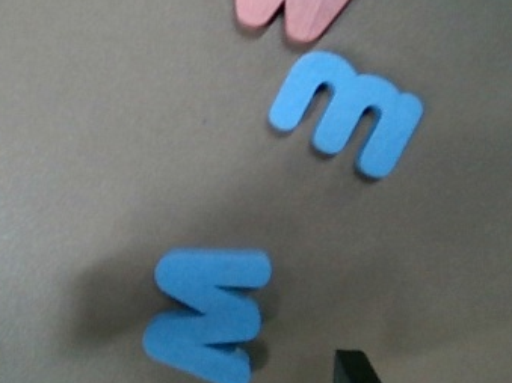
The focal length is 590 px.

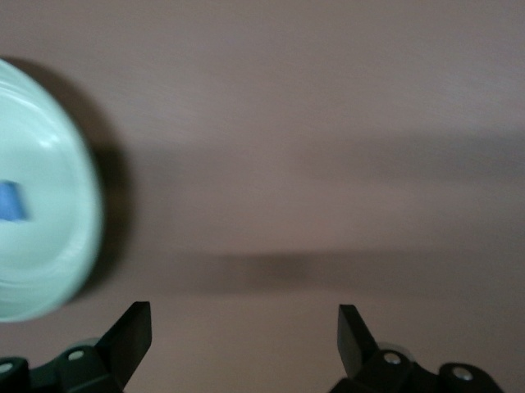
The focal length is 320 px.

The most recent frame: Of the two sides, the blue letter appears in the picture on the left.
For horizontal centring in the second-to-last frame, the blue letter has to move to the left.
